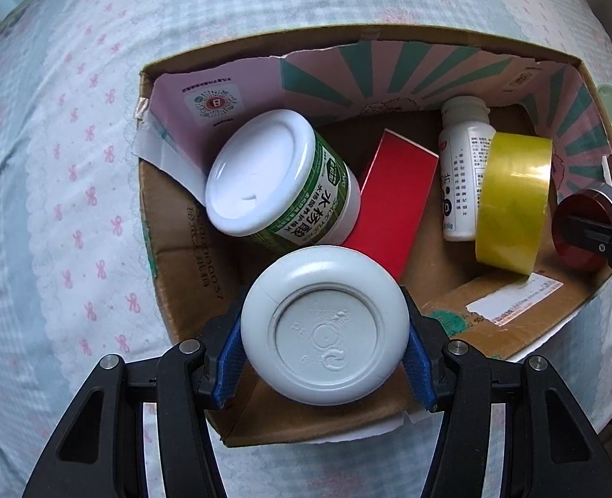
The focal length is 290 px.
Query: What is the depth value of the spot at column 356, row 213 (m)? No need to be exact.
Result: Somewhere near 0.16m.
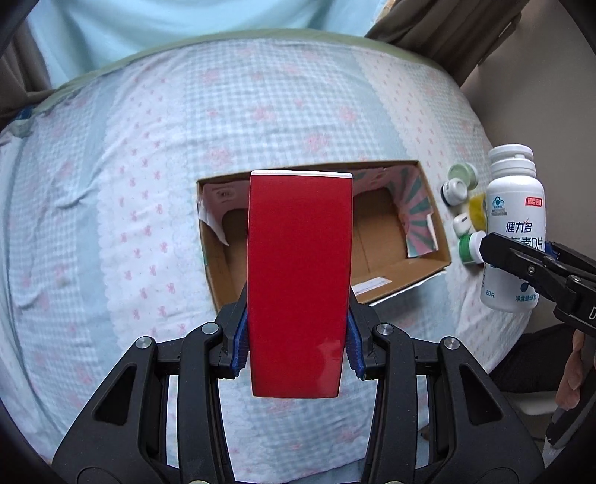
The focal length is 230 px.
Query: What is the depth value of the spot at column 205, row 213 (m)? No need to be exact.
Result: Somewhere near 0.23m.
